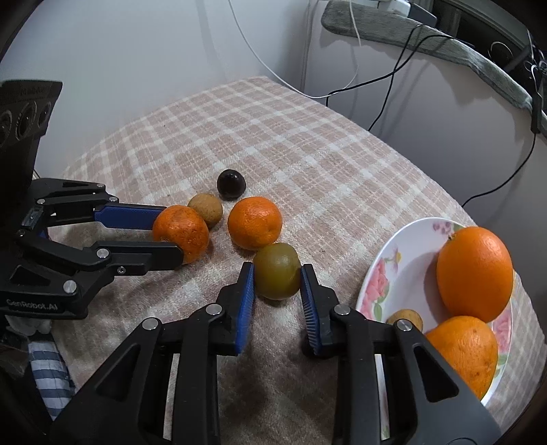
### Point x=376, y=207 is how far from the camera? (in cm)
~17.9cm

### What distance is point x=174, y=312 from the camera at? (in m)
~0.121m

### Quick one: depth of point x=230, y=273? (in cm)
~14.0cm

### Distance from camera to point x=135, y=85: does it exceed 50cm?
no

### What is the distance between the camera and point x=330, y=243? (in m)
~0.158m

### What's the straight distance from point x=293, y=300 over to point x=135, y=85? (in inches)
~14.5in

